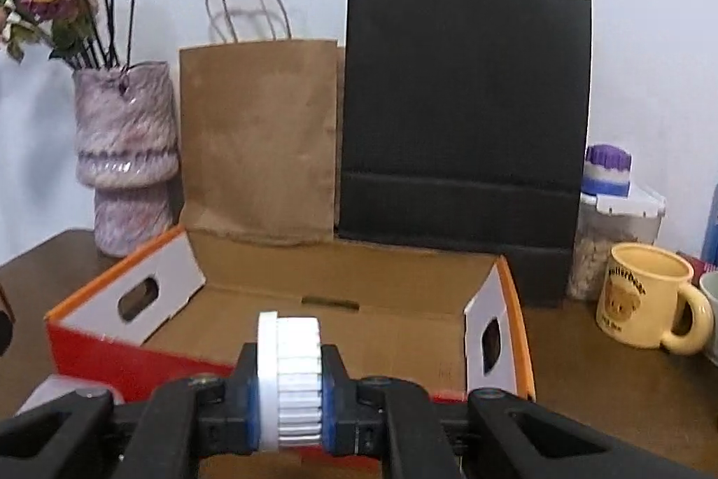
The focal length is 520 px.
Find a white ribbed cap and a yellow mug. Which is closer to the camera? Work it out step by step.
White ribbed cap: pixel (288, 379), depth ≈ 11.0 cm
Yellow mug: pixel (646, 304), depth ≈ 41.4 cm
Compare the depths: 11.0 < 41.4
Answer: white ribbed cap
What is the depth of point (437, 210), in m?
0.535
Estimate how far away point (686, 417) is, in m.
0.319
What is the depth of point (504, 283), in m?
0.419
